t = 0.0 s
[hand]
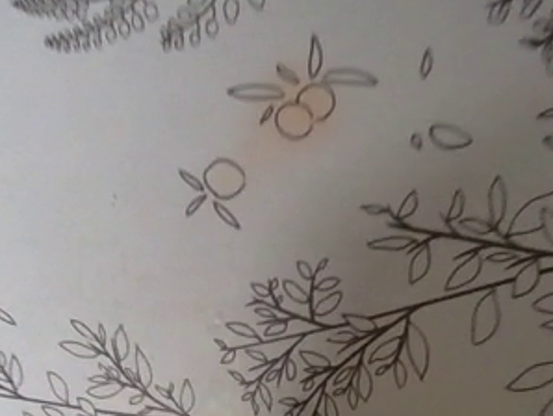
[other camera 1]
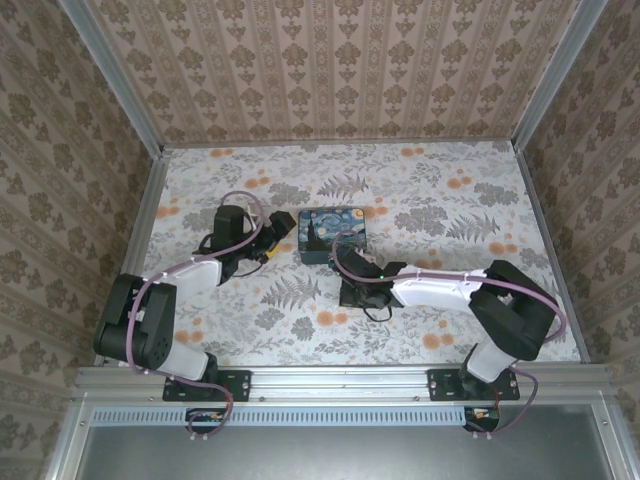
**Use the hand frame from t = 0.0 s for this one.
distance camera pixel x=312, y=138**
About 9.7 cm.

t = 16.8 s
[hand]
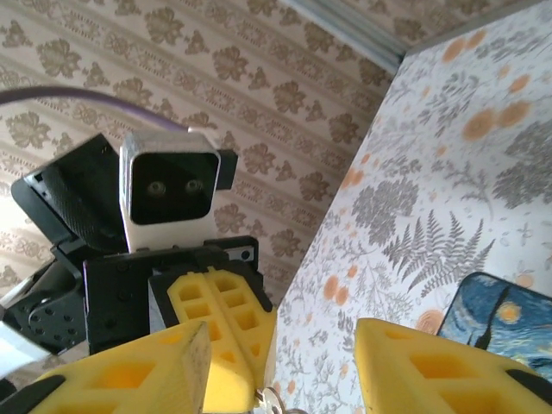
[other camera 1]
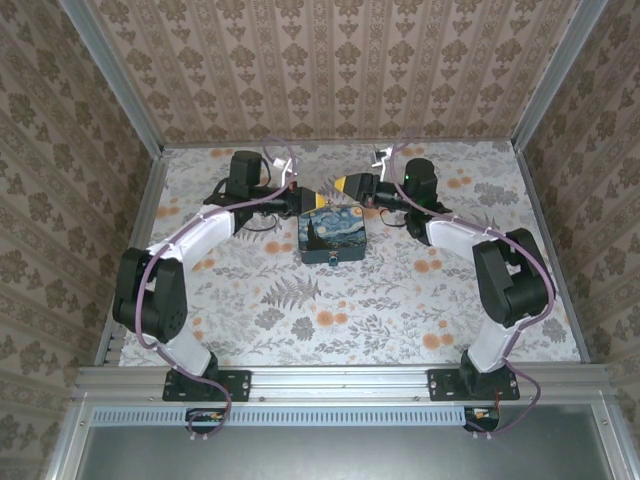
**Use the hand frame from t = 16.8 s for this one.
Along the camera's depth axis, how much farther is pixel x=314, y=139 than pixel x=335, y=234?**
About 13.0 cm.

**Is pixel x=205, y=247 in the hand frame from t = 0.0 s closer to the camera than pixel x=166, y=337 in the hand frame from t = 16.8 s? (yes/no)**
No.

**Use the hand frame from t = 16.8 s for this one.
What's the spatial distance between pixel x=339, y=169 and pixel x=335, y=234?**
About 20.5 cm.

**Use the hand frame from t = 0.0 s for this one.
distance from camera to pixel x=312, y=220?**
About 9.9 cm.

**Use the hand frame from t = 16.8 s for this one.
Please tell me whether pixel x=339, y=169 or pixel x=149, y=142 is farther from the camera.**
Pixel x=339, y=169.

